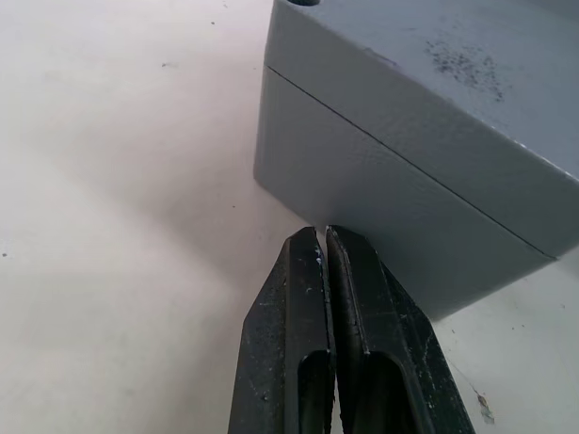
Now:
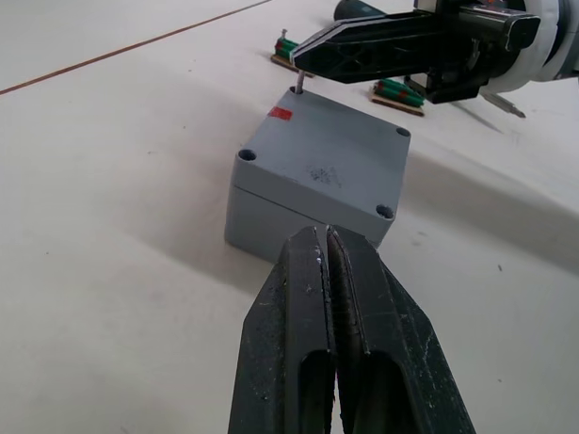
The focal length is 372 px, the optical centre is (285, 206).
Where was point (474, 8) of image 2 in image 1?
out of view
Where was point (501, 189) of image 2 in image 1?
out of view
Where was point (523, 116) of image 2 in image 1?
out of view
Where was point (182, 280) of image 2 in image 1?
[235, 299]
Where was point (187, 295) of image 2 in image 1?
hidden
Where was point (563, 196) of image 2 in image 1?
out of view
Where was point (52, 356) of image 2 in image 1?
out of view
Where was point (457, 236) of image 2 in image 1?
out of view
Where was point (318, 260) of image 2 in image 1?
on the gripper
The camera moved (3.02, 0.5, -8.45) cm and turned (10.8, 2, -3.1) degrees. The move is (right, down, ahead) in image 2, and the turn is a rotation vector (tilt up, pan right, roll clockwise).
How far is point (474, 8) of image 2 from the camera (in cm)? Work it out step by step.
Same point in image 1: out of view, so can't triangulate
Estimated depth ≈ 17.1 cm
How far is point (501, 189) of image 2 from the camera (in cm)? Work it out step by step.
Same point in image 1: out of view, so can't triangulate
Estimated depth ≈ 28.9 cm
